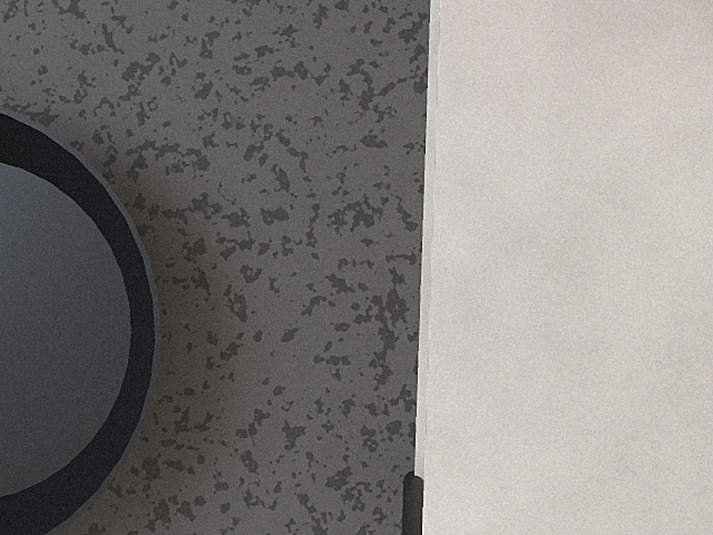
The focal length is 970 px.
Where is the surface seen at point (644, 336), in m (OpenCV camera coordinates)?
(0.078, 0.019, 0.264)

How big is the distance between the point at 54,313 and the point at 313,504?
17.3cm

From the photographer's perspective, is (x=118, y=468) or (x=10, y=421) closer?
(x=118, y=468)

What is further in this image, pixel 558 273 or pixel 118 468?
pixel 118 468

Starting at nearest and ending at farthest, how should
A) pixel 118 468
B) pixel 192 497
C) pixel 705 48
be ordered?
pixel 705 48 → pixel 118 468 → pixel 192 497

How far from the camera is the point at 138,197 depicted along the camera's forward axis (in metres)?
0.524

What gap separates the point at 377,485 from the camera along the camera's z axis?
20.31 inches

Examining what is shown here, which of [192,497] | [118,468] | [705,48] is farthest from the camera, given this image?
[192,497]

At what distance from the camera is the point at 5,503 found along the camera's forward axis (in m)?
0.517

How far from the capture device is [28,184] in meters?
0.523

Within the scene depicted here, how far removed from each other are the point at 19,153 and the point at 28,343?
102 millimetres

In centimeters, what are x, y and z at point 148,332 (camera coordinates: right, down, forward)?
(-10.5, 3.3, 48.7)

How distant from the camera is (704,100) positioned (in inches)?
10.36

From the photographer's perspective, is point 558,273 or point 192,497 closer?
point 558,273

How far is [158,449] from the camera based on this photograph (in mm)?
522

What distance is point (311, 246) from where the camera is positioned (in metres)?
0.519

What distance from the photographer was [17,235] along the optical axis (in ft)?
1.717

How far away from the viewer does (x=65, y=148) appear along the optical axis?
0.481m

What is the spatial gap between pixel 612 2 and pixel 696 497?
13.7 cm

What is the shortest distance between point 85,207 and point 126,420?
116 millimetres

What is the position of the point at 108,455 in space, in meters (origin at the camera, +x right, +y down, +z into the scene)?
(-0.126, 0.095, 0.491)

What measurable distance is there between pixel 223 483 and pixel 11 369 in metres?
0.130

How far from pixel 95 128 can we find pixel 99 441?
6.61 inches
